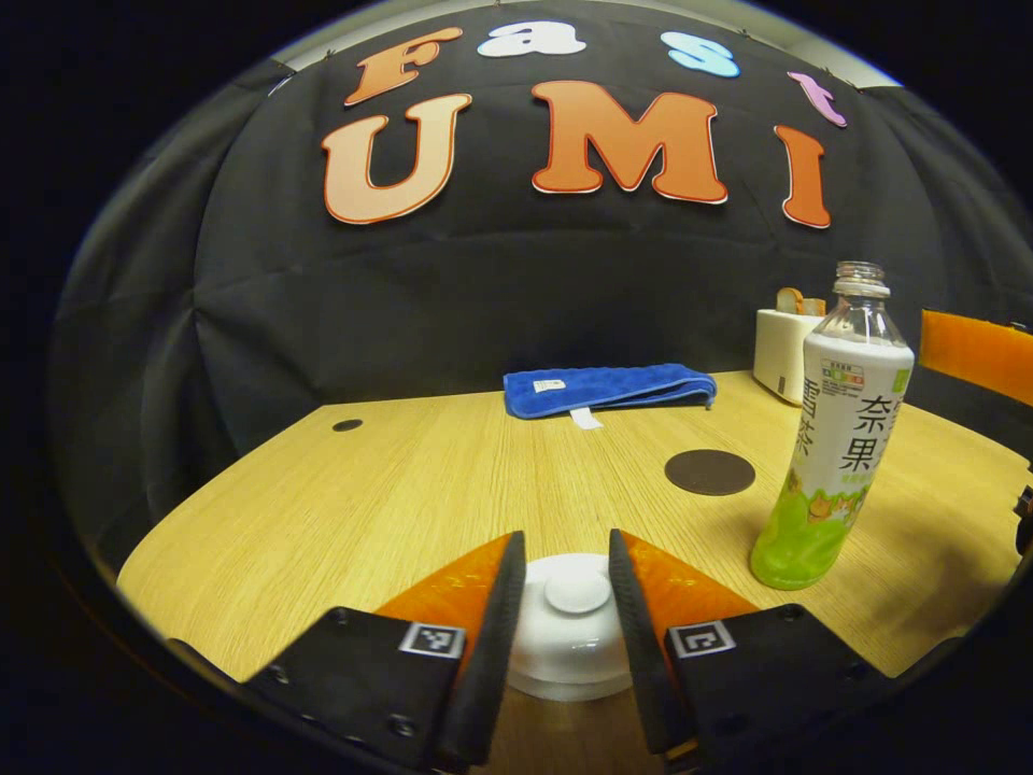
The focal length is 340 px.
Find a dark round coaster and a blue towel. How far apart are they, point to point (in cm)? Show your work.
Dark round coaster: pixel (706, 471), depth ≈ 33.4 cm
Blue towel: pixel (596, 389), depth ≈ 55.5 cm
Difference in the image plane ≈ 14.1 cm
Depth difference = 55.5 − 33.4 = 22.1 cm
Distance = √(difference in the image plane² + depth difference²) = √(14.1² + 22.1²) = 26.2 cm
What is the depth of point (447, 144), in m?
0.42
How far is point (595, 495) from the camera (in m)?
0.32
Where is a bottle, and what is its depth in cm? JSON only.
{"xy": [825, 504], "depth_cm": 13.3}
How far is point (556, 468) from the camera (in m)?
0.38
